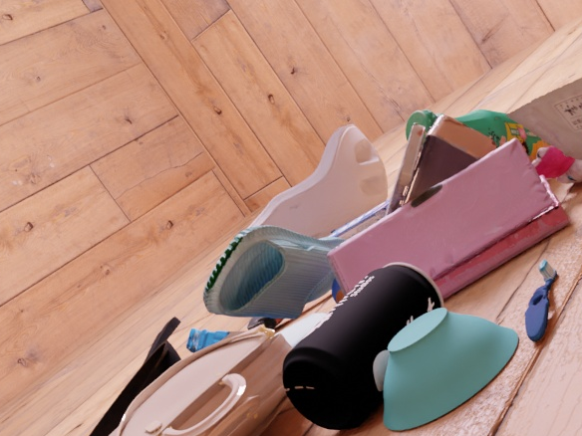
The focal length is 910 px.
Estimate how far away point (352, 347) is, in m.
0.72
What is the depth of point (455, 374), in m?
0.67
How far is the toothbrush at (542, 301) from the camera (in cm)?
70.8
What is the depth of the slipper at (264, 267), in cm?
99.2
